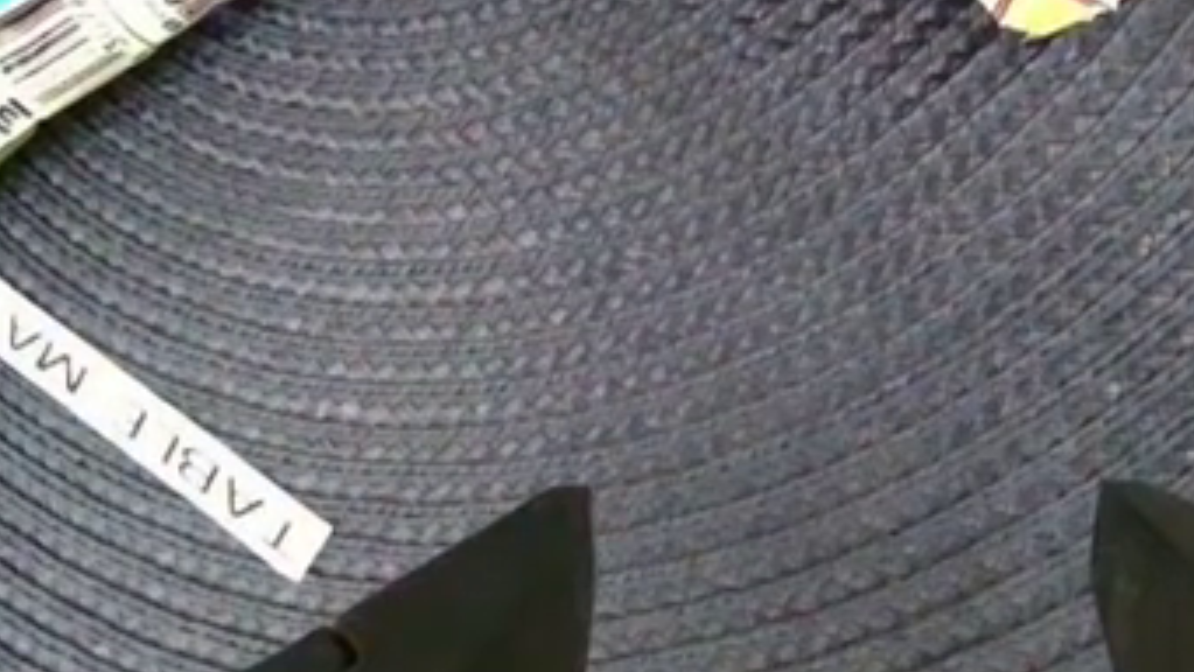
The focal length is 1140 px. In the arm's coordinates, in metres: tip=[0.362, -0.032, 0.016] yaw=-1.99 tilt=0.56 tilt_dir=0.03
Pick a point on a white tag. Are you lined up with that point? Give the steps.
White tag: pixel (75, 372)
Going straight down, the gripper lands at: (887, 538)
Error right in the picture ~ -0.115 m
Error up in the picture ~ 0.023 m
Picture right, in the arm's axes = (cos(yaw), sin(yaw)) = (cos(-1.99), sin(-1.99)) = (-0.407, -0.913)
Picture up, in the arm's axes = (-sin(yaw), cos(yaw)) = (0.913, -0.407)
Move = error right * picture right + error up * picture up = -0.115 * (-0.407, -0.913) + 0.023 * (0.913, -0.407) = (0.068, 0.096) m
New position = tip + move = (0.362, -0.032) + (0.068, 0.096) = (0.430, 0.064) m
Distance to move = sqrt(0.068**2 + 0.096**2) = 0.118 m
Lined up (within 0.02 m)? 0.118 >= 0.02, so no
